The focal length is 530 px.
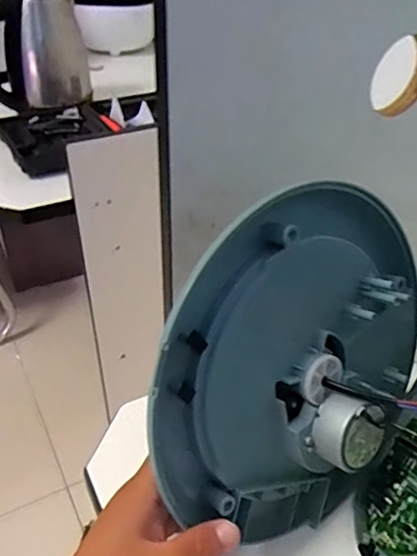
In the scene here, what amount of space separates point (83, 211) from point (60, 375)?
3.698 ft

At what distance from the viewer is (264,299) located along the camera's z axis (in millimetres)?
309

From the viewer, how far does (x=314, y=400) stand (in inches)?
13.06

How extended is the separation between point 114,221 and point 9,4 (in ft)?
1.445

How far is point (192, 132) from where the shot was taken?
1.177 ft

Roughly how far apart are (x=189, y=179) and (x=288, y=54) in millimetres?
109

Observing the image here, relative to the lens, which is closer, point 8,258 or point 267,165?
point 267,165

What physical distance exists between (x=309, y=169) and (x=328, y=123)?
0.036 meters

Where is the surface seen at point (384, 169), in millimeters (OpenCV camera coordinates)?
(154, -94, 469)

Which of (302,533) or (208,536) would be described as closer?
(208,536)

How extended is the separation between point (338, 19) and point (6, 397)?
5.034 feet

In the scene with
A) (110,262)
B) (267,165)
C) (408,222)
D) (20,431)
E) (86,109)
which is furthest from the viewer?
(20,431)

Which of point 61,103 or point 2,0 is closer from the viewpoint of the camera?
point 2,0

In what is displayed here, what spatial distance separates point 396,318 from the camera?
0.393 metres

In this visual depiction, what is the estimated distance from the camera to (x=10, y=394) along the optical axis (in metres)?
1.617

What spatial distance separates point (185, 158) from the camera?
36.5 centimetres

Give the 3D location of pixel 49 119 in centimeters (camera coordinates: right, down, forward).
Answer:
(-29.2, -28.9, 97.6)

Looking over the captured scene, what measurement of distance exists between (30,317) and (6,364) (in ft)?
0.614

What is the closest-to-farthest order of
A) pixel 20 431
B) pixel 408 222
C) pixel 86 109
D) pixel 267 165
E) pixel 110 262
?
pixel 267 165
pixel 408 222
pixel 110 262
pixel 86 109
pixel 20 431

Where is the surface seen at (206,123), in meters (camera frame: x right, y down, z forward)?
(-0.001, -0.104, 0.362)

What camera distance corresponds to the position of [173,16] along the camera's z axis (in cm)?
30.7

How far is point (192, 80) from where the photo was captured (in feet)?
1.110

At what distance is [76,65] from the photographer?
3.377 ft
